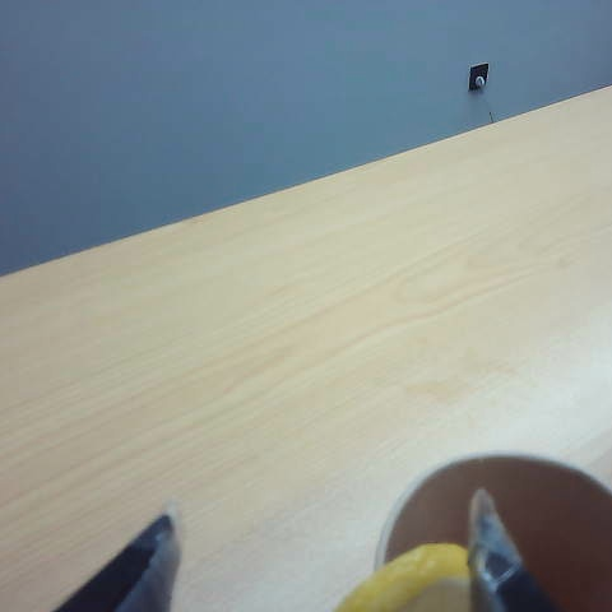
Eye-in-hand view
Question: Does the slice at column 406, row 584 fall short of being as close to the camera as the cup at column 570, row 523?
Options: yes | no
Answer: no

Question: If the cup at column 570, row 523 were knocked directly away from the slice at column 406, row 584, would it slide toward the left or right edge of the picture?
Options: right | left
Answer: right

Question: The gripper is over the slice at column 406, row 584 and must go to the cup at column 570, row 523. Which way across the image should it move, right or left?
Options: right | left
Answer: right

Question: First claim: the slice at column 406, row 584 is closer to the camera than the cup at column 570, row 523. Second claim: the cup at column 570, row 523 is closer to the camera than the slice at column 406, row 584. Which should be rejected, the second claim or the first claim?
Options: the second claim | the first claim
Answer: the second claim

